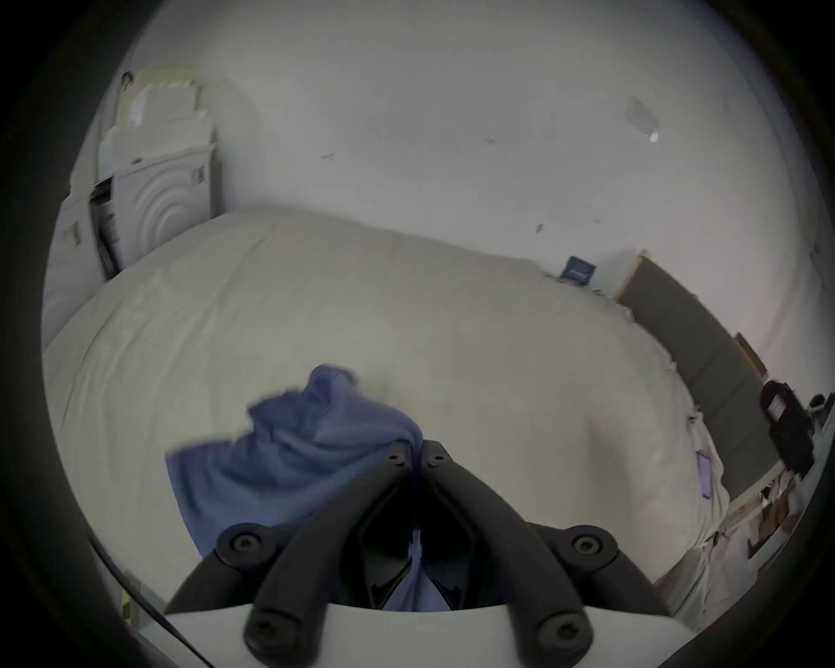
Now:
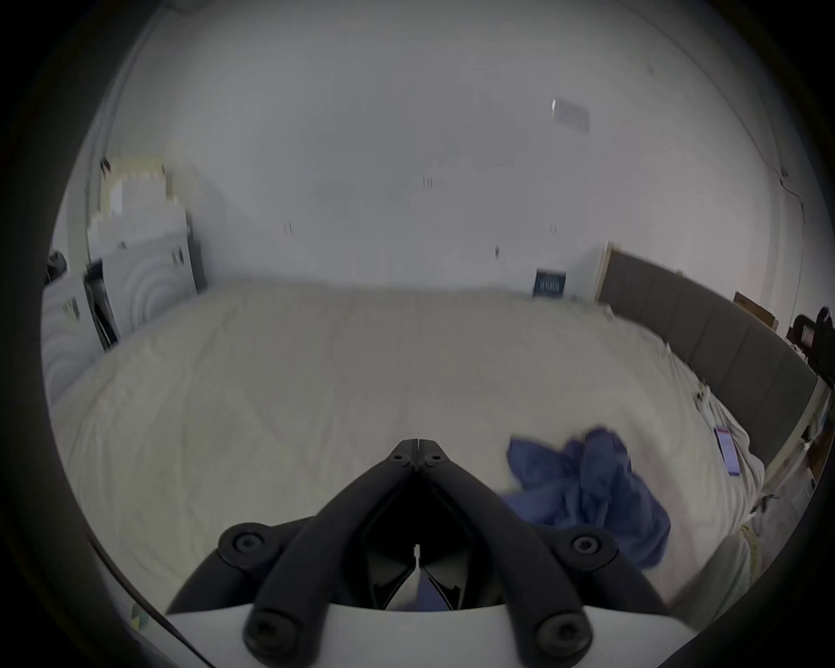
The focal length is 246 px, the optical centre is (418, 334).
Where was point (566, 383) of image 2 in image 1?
[594, 376]
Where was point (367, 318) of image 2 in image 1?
[413, 270]
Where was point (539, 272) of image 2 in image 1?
[572, 258]
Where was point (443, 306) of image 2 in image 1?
[485, 272]
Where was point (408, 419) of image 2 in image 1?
[470, 387]
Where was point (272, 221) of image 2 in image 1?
[311, 149]
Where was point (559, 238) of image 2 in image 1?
[599, 232]
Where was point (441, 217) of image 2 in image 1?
[493, 181]
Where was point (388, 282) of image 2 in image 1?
[425, 234]
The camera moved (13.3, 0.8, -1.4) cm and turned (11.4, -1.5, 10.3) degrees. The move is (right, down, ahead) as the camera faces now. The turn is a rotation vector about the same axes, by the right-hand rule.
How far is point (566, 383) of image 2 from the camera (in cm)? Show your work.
Same point in image 1: (594, 376)
Lens distortion: too large to triangulate
Depth by eye: about 47.8 cm
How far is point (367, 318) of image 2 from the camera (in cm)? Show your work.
Same point in image 1: (413, 270)
Lens distortion: small
Without the rotation = (413, 270) rotated by (-11.4, 1.5, -10.3) degrees = (413, 321)
Disparity in x = 413 - 367 = 46 px
Pixels from centre = 413 - 418 = -5 px
Depth = (focal length * move right - pixels from centre * move ahead) / disparity = (246 * 13.3 - (-5) * (-1.4)) / 46 = (3271.8 - 7) / 46 = 3264.8 / 46 = 71.0 cm
